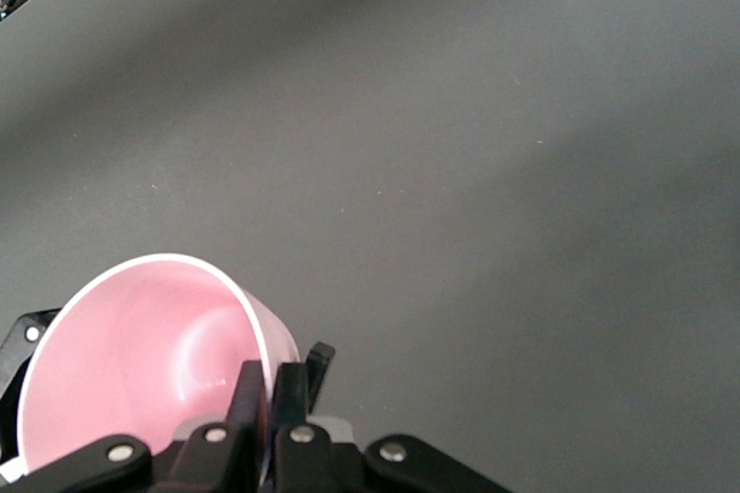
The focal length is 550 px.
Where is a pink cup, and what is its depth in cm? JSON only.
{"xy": [144, 352], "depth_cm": 20.3}
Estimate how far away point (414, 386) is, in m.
0.596
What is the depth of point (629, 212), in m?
0.534
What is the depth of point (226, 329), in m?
0.215
